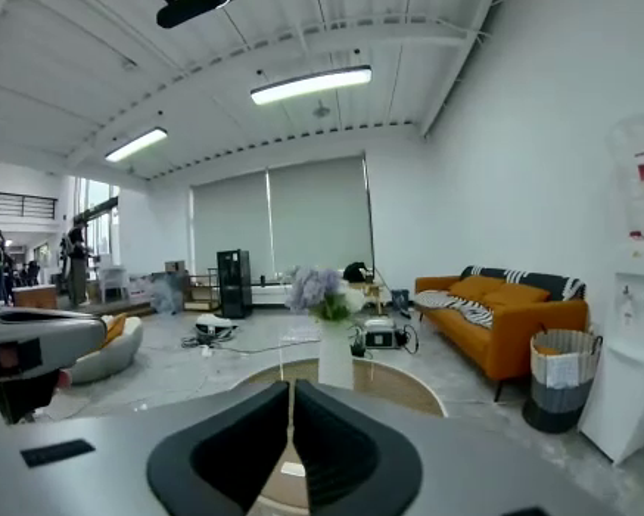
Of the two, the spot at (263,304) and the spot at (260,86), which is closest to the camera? spot at (260,86)
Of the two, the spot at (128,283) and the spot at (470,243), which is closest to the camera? spot at (470,243)
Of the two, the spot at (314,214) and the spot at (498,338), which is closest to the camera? spot at (498,338)
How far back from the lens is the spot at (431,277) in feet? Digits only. 8.3
